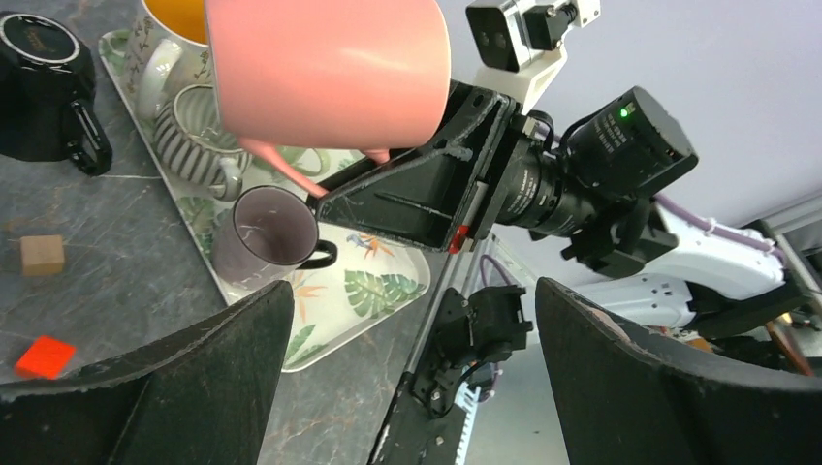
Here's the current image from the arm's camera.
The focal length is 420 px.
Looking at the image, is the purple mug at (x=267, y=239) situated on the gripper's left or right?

Left

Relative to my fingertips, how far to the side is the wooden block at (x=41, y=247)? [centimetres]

Left: 30.3 centimetres

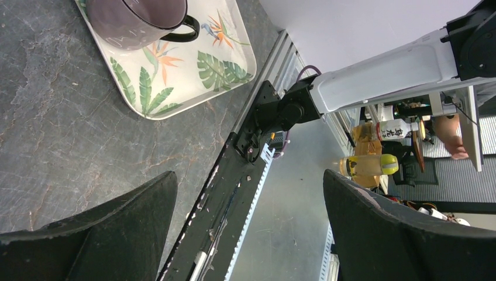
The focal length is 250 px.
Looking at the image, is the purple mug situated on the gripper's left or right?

Left

